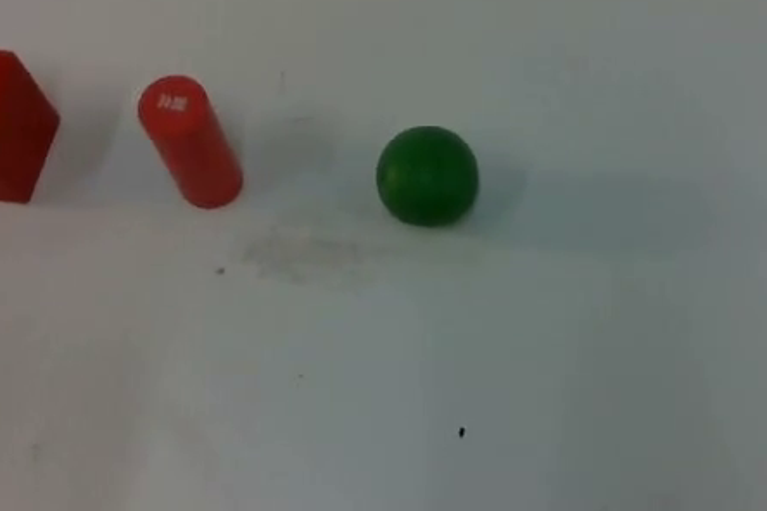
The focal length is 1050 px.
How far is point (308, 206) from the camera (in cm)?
47.3
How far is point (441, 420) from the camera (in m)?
0.428
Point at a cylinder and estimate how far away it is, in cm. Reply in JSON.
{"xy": [177, 113], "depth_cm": 42.2}
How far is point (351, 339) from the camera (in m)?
0.445
